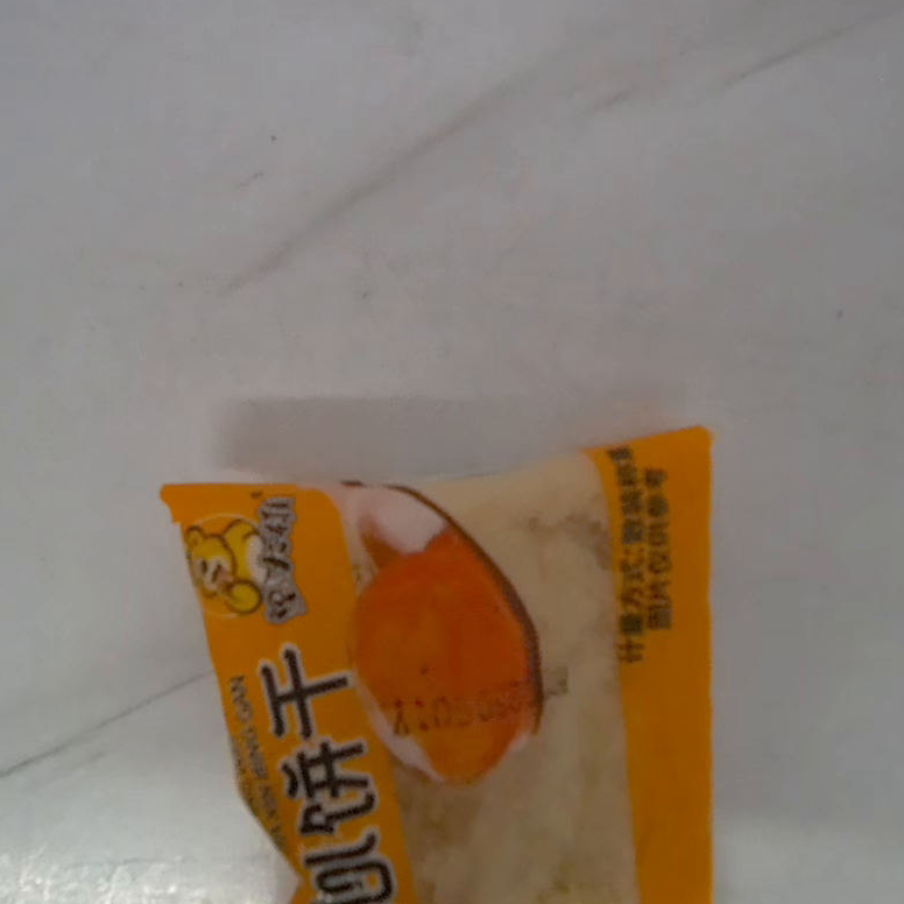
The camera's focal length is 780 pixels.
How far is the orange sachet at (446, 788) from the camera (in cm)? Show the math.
Actual size ≈ 6.6 cm
Edges: (245, 801), (709, 772)
Apparent size = √((709 - 245)² + (801 - 772)²) = 465 px
Distance = focal length × actual size / apparent size = 780 × 6.6 / 465 = 11.1 cm
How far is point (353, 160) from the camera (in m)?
0.12
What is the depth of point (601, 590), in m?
0.11
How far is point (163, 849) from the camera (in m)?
0.13
